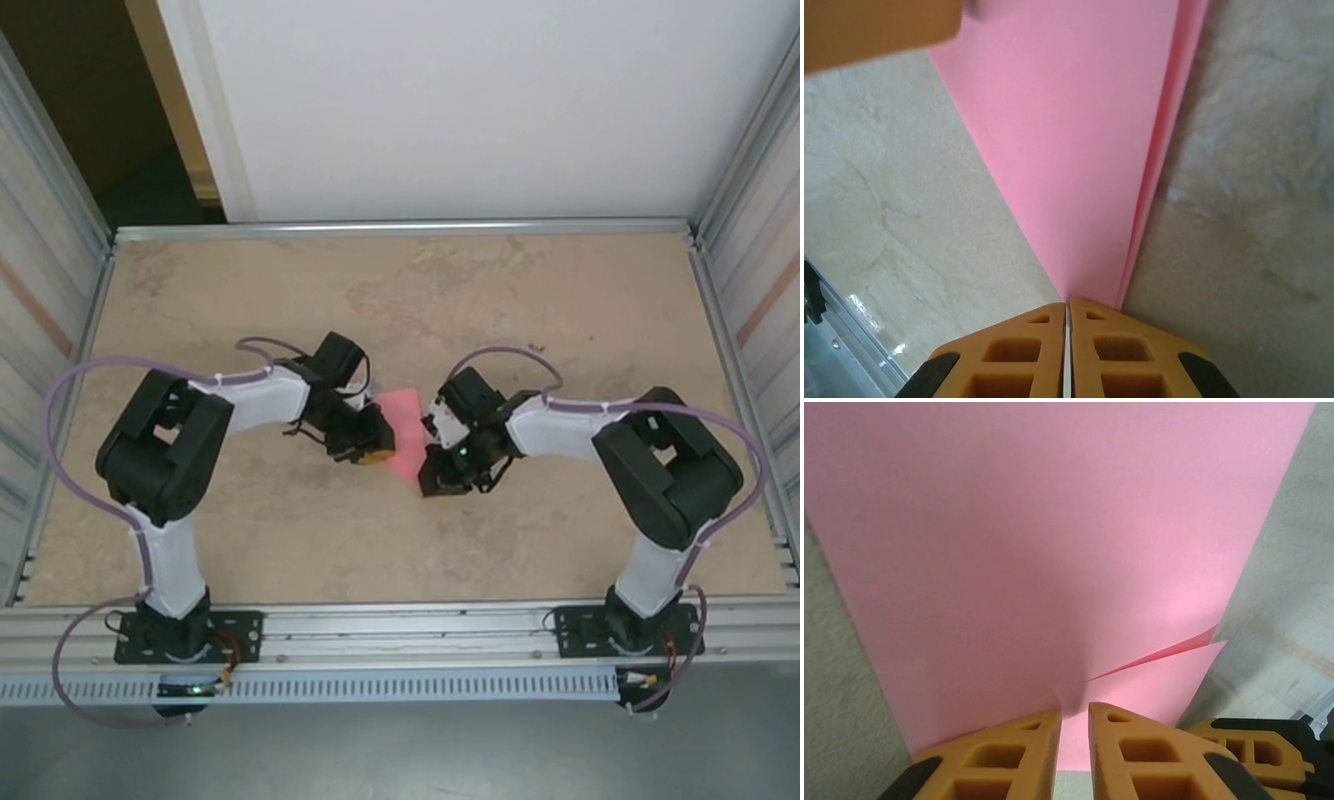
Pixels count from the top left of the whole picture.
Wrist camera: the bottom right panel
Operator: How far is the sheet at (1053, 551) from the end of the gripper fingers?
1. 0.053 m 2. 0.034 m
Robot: 1
